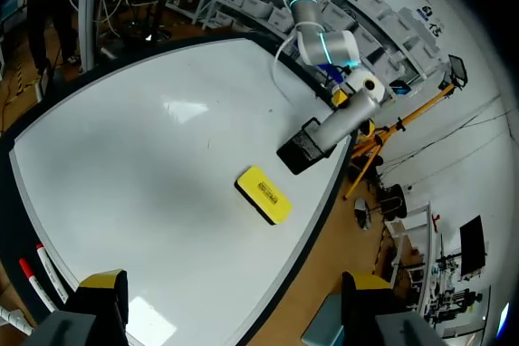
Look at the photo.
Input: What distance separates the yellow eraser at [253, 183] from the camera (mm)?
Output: The yellow eraser at [253, 183] sits about 331 mm away.
